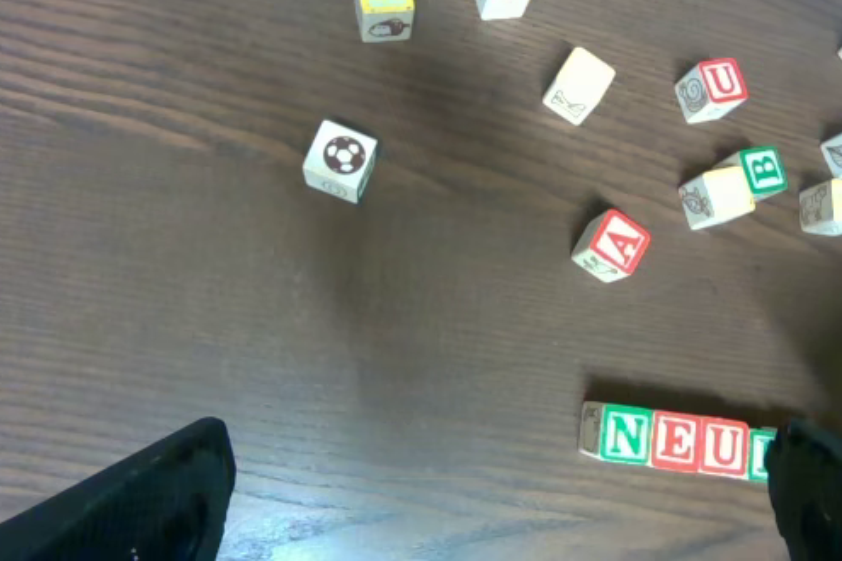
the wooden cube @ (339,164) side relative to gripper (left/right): left
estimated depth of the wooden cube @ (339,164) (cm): 28.8
